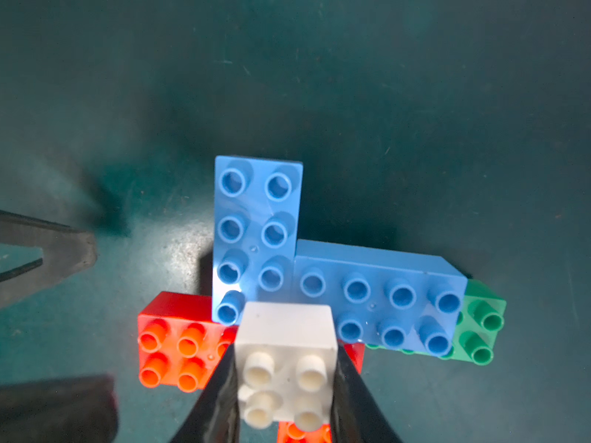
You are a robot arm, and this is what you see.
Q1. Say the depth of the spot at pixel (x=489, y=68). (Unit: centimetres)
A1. 10.9 cm

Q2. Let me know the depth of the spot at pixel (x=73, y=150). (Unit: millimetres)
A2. 112 mm

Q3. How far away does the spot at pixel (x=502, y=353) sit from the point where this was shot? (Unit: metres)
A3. 0.141 m

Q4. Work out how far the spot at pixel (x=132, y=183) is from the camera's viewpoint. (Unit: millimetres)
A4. 116 mm

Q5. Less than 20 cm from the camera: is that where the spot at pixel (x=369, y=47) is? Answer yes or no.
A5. yes

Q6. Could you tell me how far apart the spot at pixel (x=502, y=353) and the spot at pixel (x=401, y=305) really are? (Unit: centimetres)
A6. 9.0 cm

